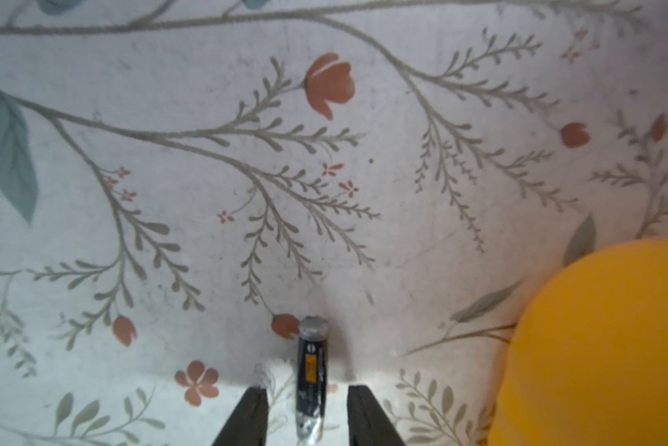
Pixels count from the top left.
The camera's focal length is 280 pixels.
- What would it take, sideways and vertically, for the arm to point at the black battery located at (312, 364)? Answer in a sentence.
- Lining up the fingers on the black battery located at (312, 364) means moving them 0.1 cm left and 1.1 cm up.
